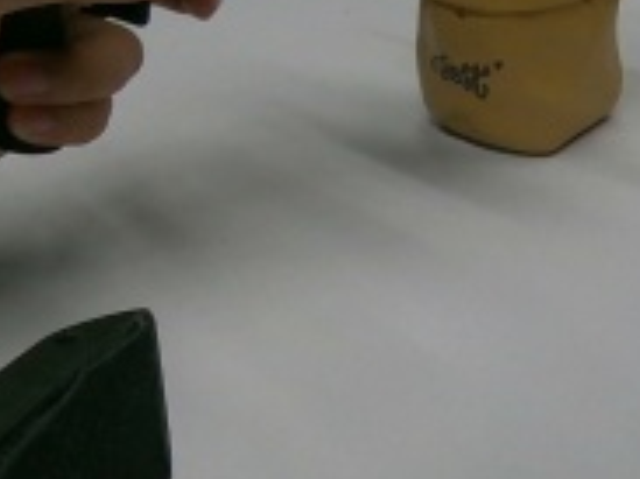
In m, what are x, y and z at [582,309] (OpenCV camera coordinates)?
(0.079, 0.021, 0.219)

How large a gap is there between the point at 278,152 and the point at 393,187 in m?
0.066

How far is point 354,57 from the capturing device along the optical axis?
423mm

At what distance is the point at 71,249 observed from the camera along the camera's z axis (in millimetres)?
310

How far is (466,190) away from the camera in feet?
0.949

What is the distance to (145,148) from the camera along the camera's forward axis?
14.78 inches

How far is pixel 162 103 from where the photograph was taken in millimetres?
417

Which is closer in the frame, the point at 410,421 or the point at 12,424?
the point at 12,424

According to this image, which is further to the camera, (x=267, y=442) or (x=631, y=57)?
(x=631, y=57)

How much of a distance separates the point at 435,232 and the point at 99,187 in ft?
0.517

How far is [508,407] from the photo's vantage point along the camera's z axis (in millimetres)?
194

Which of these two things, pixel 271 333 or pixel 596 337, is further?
pixel 271 333

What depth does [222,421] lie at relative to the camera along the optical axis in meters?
0.216

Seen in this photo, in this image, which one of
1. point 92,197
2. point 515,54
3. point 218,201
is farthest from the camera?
point 92,197

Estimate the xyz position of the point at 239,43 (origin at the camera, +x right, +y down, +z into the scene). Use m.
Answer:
(-0.044, -0.113, 0.470)

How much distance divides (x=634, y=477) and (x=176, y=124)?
0.944 feet

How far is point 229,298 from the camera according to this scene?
263mm

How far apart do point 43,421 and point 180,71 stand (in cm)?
39.8

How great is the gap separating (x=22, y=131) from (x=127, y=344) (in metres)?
0.203

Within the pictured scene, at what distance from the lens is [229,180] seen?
1.097ft

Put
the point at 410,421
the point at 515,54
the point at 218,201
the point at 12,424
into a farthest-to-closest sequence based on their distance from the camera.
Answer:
the point at 218,201, the point at 515,54, the point at 410,421, the point at 12,424

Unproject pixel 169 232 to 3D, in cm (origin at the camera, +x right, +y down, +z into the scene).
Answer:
(-5.6, -0.2, 30.8)

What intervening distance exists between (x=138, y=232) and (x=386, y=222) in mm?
99
